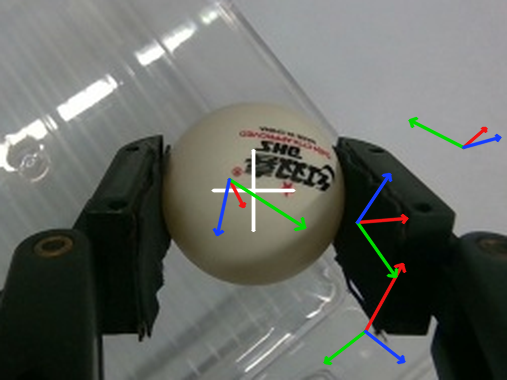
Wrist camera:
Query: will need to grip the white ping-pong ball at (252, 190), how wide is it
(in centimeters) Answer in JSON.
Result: {"result_cm": 3.8}
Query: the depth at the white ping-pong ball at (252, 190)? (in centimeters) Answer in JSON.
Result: {"result_cm": 8.7}
